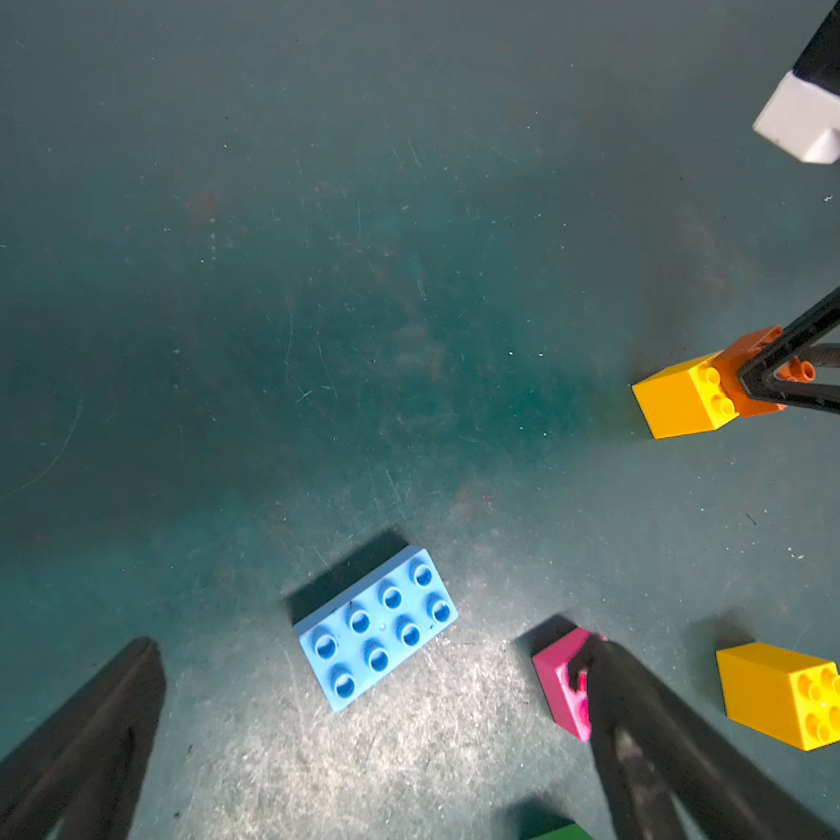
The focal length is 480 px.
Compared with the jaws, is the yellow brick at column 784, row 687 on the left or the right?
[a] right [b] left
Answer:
[a] right
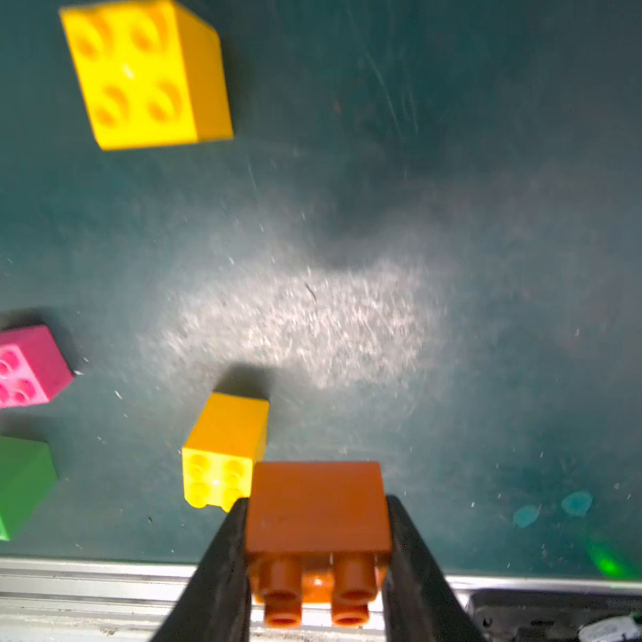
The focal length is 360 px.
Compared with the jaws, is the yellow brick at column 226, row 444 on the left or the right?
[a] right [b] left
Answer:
[b] left
